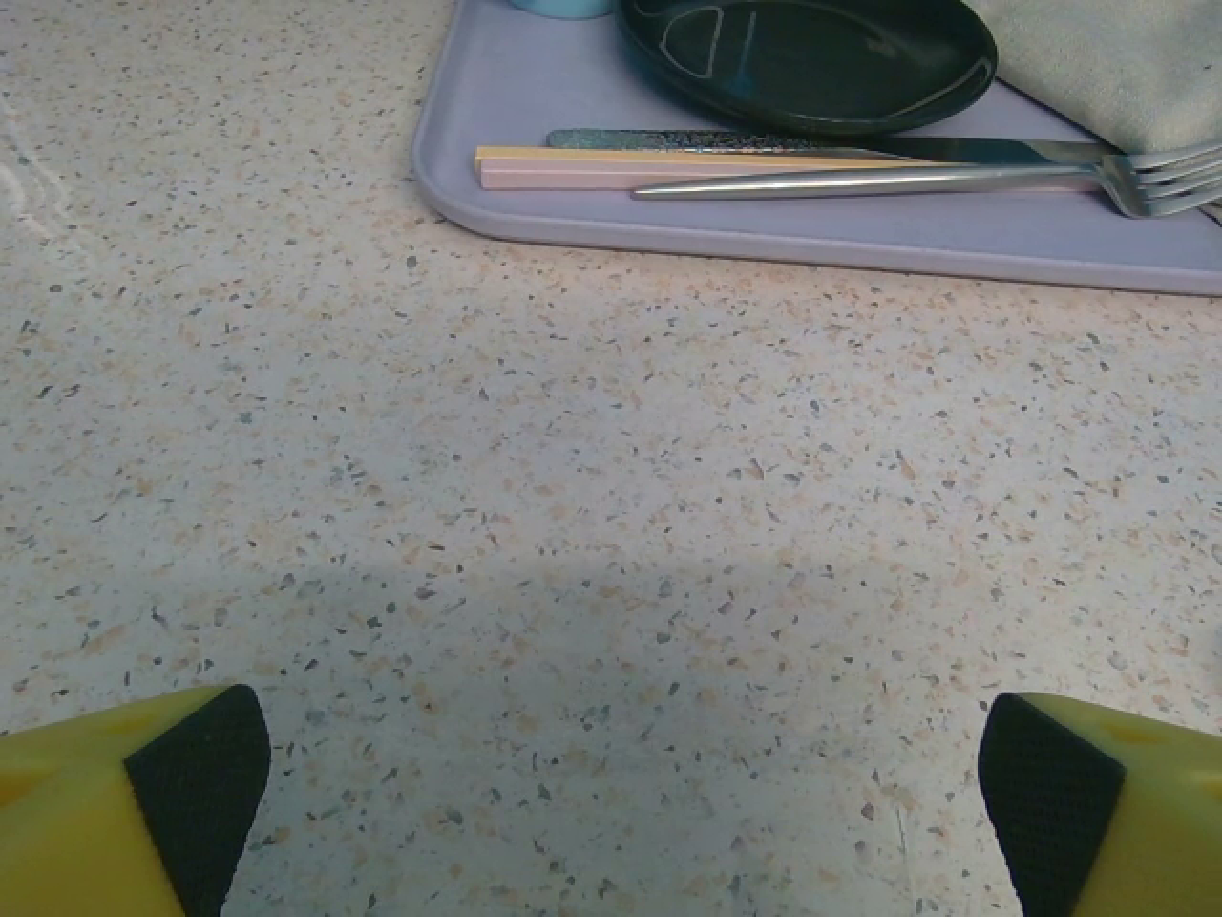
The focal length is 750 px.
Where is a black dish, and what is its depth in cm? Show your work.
Pixel: (829, 67)
Edges: (648, 67), (995, 67)
Span in pixels = 995 - 648 = 347 px
True span ≈ 13.3 cm
Distance = focal length × true span / span in pixels = 750 × 13.3 / 347 = 28.7 cm
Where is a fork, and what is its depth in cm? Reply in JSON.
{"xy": [1169, 182], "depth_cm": 26.1}
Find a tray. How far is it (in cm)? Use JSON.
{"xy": [520, 75], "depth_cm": 28.3}
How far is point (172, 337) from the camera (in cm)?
20.2
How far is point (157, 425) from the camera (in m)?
0.185
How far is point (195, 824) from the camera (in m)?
0.082
